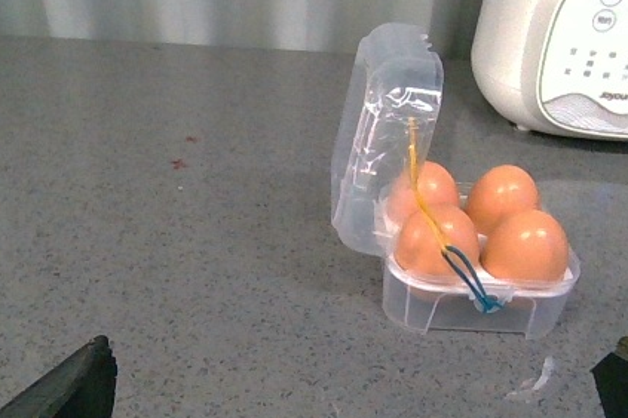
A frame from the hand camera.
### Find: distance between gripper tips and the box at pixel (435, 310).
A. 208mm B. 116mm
A

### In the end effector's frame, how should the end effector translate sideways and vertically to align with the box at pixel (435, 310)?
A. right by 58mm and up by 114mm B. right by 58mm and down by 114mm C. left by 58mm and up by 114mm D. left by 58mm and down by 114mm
B

